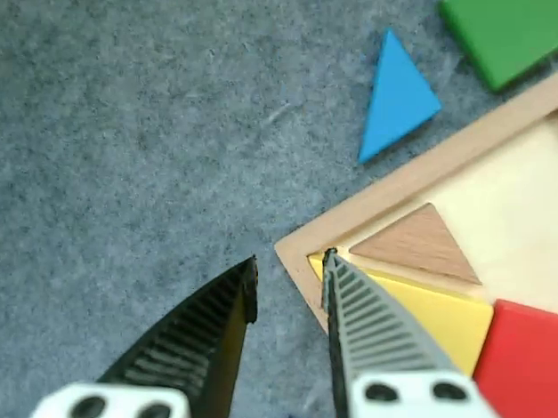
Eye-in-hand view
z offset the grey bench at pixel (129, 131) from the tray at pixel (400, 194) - 1 inch
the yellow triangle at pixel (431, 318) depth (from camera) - 6 inches
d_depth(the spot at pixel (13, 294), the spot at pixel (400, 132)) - 2 inches
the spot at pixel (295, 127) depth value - 6 inches
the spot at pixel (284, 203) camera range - 6 inches
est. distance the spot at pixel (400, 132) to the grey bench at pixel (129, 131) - 4 inches
